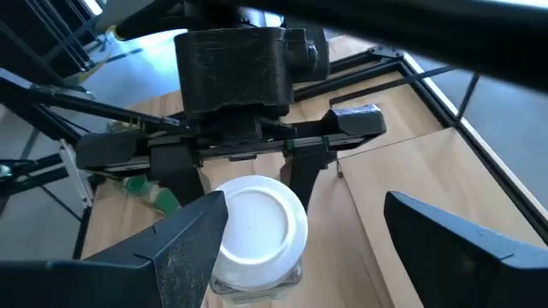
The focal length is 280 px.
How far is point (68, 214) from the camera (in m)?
0.59
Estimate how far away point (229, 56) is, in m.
0.11
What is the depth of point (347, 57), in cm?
63.9
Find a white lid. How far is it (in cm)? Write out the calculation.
Location: (263, 243)
Opposite edges: (258, 288), (263, 176)
Size in pixels = sqrt((263 - 258)**2 + (288 - 176)**2) = 112 px
True size ~ 4.6 cm
Distance = focal length * true size / size in pixels = 280 * 4.6 / 112 = 11.5 cm
